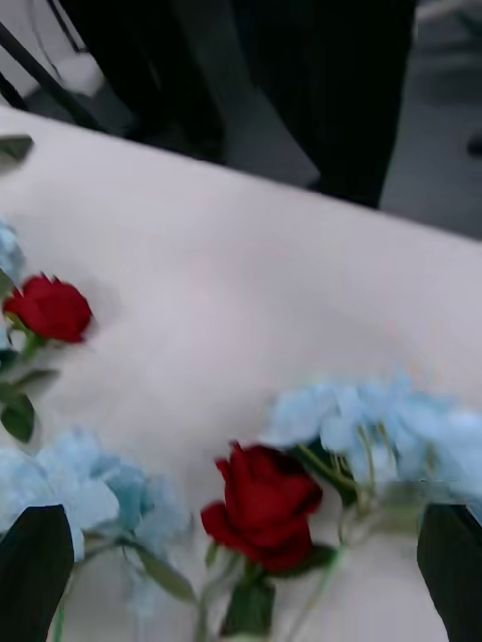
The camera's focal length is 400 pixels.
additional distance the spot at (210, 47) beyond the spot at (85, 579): 168 cm.
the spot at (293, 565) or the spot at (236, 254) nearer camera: The spot at (293, 565).
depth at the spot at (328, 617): 28 cm.
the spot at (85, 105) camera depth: 200 cm.
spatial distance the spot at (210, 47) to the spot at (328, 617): 239 cm.
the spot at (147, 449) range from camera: 37 cm.
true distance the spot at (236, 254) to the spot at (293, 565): 31 cm.
